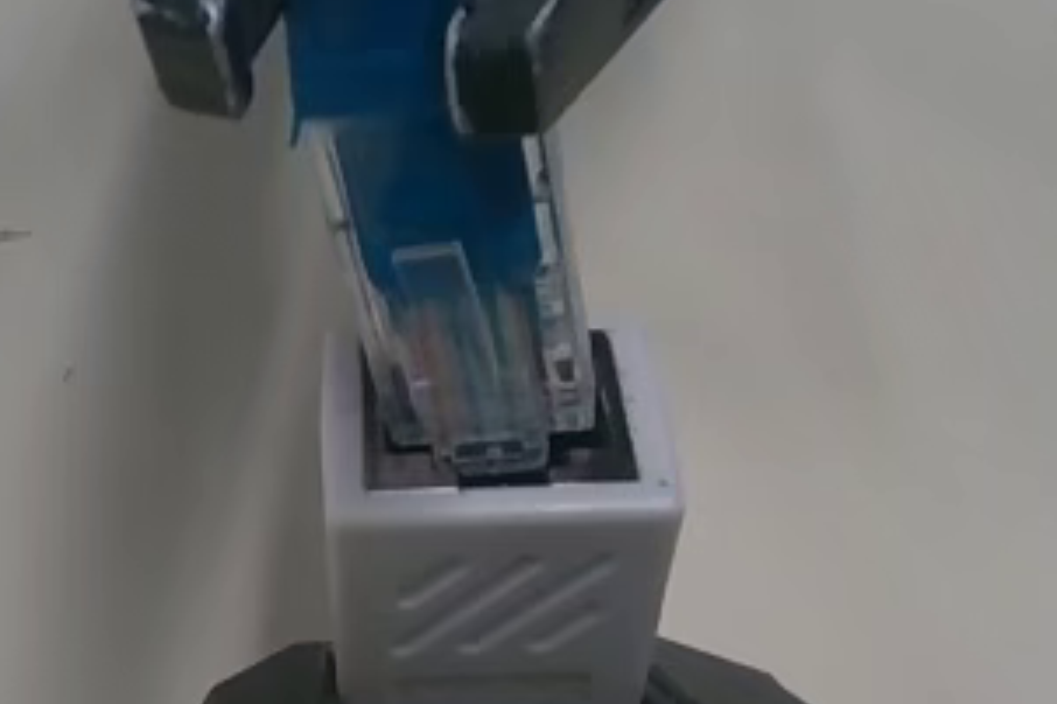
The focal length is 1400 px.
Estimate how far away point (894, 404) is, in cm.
12.5
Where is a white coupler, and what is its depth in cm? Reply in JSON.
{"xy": [488, 639], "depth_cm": 8.3}
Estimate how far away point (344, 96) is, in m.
0.070
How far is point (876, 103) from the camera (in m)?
0.154
